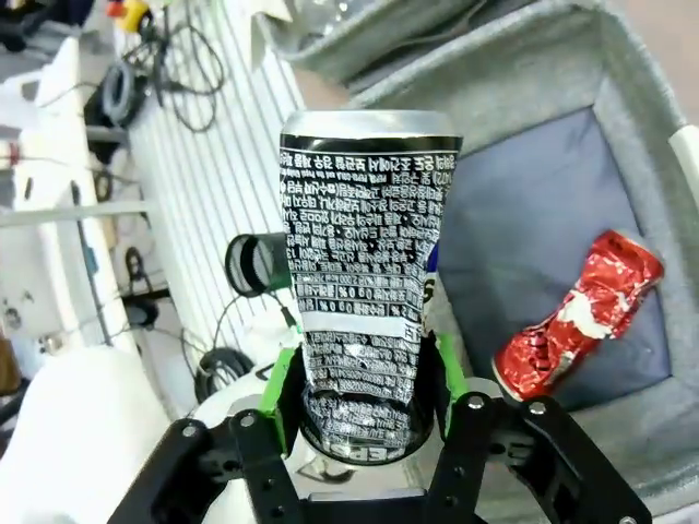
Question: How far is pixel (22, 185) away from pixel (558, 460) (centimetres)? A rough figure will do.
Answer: It's about 128 centimetres.

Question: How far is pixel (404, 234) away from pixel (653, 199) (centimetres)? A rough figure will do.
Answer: It's about 23 centimetres.

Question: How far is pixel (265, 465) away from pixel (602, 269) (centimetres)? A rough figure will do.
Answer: It's about 23 centimetres.

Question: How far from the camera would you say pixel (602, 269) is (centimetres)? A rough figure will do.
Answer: It's 22 centimetres away.

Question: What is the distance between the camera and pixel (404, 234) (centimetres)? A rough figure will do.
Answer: I'd say 10 centimetres.

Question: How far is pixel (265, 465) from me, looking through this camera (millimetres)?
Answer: Estimated at 86 millimetres.

